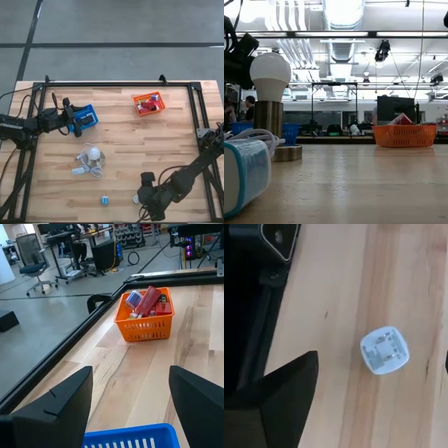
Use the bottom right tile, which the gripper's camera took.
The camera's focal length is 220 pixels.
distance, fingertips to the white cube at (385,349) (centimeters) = 3.8
